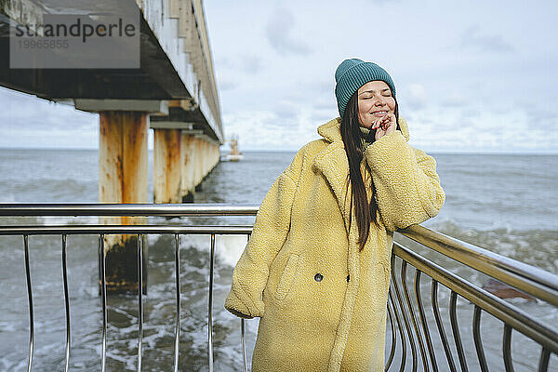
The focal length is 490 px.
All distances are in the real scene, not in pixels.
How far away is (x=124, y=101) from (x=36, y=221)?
29.5 feet

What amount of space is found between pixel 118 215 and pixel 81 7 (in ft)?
5.47

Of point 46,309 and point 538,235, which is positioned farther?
point 538,235

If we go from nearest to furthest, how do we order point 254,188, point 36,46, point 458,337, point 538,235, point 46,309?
point 458,337
point 36,46
point 46,309
point 538,235
point 254,188

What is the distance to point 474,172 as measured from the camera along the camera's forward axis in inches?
1962

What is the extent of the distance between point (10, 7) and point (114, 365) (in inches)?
132

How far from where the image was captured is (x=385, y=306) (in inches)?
69.0

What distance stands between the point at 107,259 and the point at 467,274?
6.59m

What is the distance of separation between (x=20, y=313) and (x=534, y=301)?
7086 mm

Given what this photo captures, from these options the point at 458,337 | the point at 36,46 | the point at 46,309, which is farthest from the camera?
the point at 46,309

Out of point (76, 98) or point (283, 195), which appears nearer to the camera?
point (283, 195)

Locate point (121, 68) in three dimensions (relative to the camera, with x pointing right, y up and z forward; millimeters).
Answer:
(-1550, 1157, 4820)

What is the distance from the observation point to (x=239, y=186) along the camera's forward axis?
27203mm

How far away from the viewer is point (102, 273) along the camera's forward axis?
2.49 m

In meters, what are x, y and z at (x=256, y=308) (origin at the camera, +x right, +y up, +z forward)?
(-0.09, -0.46, 1.83)

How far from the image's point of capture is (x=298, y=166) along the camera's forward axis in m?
1.88

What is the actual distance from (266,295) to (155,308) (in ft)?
15.8

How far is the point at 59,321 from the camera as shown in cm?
577

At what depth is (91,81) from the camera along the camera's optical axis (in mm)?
6375

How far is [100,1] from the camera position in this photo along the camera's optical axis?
3053 millimetres

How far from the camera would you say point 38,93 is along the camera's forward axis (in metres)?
6.89

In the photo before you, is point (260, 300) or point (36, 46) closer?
point (260, 300)

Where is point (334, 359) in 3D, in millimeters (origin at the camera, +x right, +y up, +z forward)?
(193, -606, 1713)
